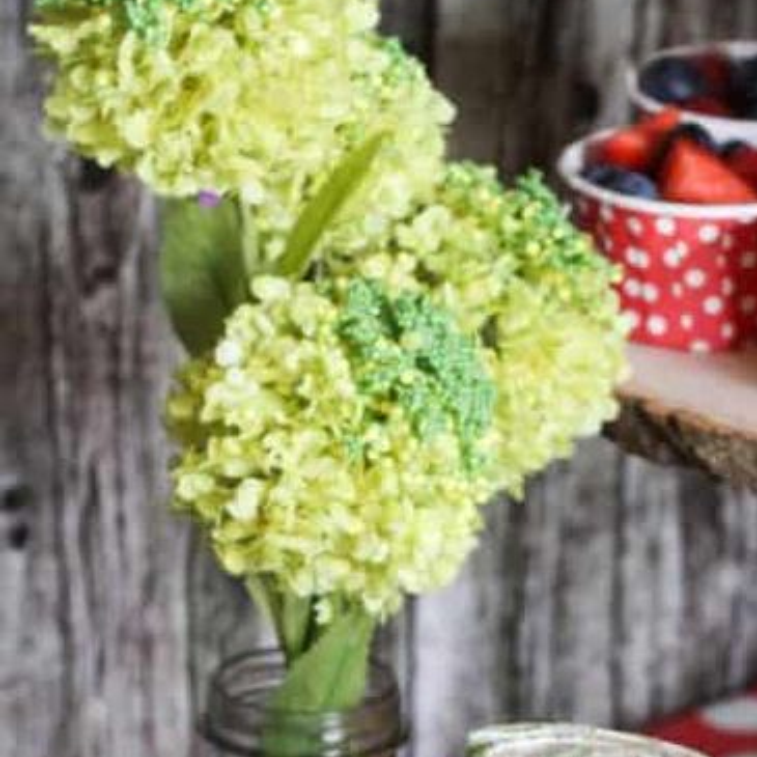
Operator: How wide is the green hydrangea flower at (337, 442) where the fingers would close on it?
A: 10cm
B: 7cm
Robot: A
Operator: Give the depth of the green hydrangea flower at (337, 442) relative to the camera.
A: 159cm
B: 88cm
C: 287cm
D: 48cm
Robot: A
